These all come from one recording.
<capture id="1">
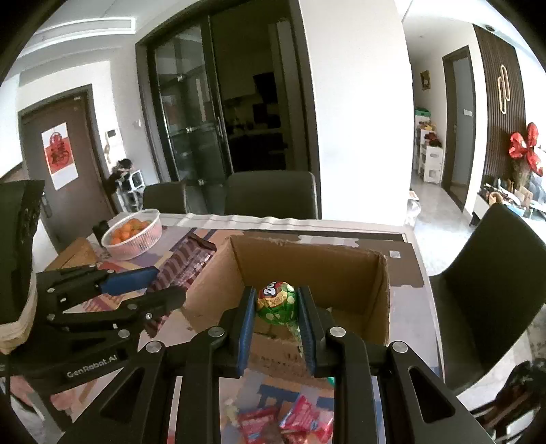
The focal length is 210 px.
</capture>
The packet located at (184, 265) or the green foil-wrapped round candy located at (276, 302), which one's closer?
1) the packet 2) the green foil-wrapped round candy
2)
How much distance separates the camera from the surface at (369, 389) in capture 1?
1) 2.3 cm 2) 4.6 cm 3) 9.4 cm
2)
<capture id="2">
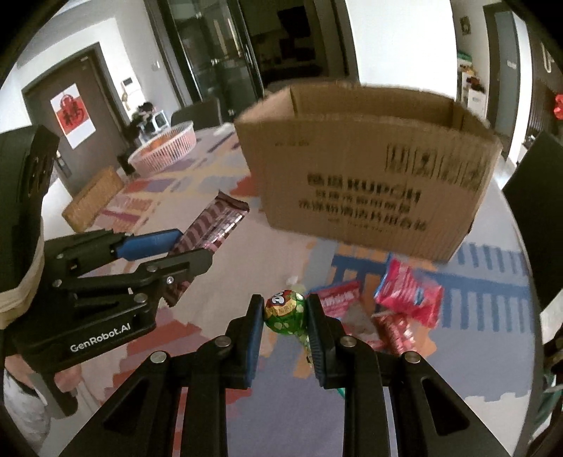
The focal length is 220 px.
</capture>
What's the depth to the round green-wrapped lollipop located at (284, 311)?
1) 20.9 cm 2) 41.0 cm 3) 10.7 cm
3)
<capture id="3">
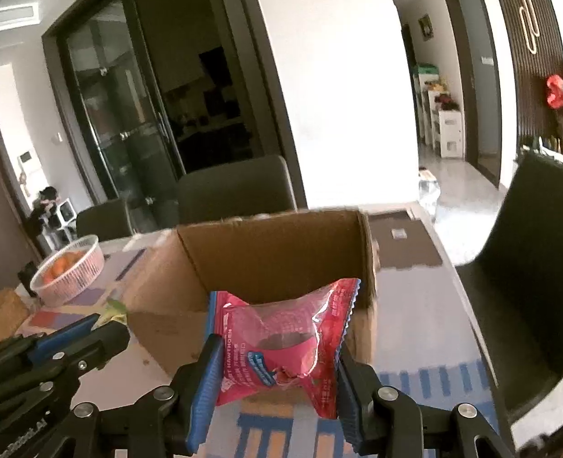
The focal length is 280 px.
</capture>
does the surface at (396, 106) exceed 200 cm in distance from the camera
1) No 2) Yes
1)
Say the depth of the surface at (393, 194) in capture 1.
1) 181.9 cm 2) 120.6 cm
2)
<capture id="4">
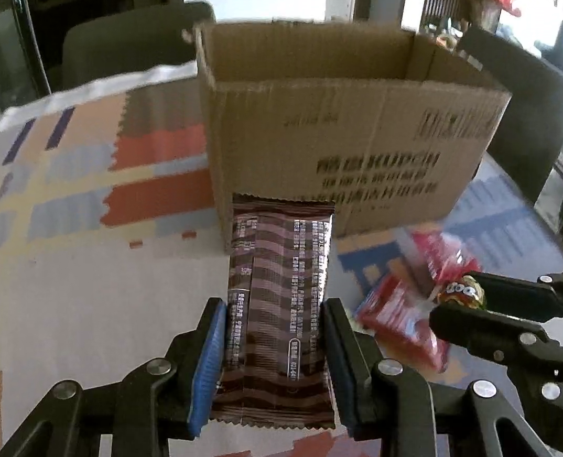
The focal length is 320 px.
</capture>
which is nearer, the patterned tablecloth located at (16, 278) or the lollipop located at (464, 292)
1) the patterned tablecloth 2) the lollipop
2)
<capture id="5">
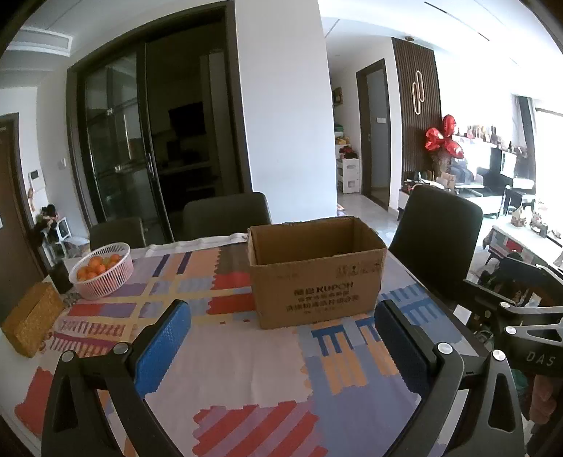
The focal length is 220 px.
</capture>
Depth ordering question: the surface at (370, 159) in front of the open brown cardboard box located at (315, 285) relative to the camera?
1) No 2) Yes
1)
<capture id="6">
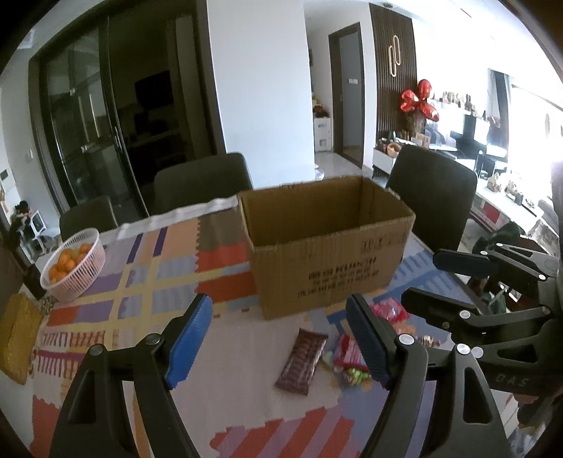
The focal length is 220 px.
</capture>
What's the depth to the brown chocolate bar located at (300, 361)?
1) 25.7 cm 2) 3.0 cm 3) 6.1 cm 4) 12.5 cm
1)
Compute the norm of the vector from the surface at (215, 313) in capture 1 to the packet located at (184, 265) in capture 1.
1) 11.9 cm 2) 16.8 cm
2)
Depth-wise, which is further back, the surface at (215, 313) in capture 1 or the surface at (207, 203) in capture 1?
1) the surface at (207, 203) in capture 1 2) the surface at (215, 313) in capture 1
1)
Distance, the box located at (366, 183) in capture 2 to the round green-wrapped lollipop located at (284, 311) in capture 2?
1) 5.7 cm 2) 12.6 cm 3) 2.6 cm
2)
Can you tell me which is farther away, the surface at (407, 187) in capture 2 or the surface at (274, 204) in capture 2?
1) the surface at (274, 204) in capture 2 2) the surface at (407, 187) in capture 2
1)
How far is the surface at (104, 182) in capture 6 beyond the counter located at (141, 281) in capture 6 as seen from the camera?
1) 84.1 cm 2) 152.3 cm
1)
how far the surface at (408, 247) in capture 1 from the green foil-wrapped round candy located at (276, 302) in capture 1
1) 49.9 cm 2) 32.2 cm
1)
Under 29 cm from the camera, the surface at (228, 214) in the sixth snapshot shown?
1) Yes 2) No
2)
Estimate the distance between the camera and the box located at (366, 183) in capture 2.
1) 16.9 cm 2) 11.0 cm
1)
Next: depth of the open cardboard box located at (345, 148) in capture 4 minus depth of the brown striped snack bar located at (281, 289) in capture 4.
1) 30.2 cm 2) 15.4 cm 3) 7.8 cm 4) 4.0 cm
3)
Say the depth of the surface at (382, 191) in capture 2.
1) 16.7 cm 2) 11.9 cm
1)
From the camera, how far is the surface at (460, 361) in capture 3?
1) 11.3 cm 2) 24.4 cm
2)
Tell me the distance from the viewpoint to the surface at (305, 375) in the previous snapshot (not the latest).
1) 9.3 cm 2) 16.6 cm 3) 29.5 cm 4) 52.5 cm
3)
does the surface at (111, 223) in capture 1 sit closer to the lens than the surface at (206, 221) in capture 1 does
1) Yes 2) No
2)
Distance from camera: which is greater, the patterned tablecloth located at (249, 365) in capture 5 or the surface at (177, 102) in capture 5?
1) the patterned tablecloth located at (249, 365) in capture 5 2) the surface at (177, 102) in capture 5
2)
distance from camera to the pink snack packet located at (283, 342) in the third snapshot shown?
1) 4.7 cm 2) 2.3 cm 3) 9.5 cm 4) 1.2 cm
3)
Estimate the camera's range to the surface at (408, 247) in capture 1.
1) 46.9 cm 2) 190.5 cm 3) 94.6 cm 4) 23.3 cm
1)
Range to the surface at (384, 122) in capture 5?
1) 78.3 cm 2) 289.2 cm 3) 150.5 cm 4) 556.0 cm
2)
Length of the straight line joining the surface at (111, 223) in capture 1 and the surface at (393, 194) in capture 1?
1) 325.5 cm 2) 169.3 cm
2)
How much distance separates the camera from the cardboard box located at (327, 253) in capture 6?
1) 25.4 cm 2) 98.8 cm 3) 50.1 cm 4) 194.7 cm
1)
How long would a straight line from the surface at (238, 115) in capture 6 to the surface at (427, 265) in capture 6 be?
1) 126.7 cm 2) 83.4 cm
1)
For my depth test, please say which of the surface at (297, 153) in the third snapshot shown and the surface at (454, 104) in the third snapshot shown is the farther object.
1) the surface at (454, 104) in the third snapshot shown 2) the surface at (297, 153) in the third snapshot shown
1)
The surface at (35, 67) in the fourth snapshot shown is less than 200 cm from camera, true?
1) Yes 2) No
1)
